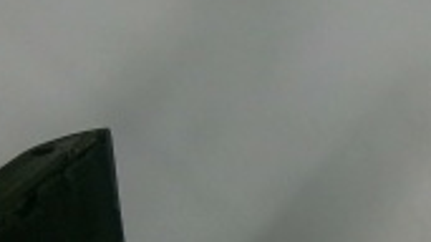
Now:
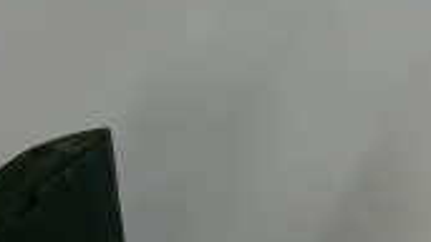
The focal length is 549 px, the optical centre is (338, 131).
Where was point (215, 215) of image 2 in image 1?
[378, 59]
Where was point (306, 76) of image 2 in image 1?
out of view
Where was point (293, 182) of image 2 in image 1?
out of view
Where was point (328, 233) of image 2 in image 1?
out of view
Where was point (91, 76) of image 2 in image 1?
out of view
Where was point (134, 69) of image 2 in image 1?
out of view
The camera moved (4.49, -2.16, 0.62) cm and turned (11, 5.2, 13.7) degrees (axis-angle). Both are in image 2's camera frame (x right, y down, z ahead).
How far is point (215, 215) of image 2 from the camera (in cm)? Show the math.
Same point in image 1: (378, 59)
Lens distortion: small
With the camera's turn undone = (378, 59) rotated by (-11, -5.2, -13.7) degrees = (323, 163)
Shift in x = 323 - 215 = 108 px
Pixels from centre = 323 - 338 = -15 px
Depth = (focal length × move right - pixels from centre × move ahead) / shift = (549 × 4.49 - (-15) × 0.62) / 108 = (2465.01 - (-9.3)) / 108 = 2474.31 / 108 = 22.9 cm
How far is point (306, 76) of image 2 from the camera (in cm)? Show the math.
Same point in image 1: out of view, so can't triangulate
Estimated depth ≈ 26.2 cm
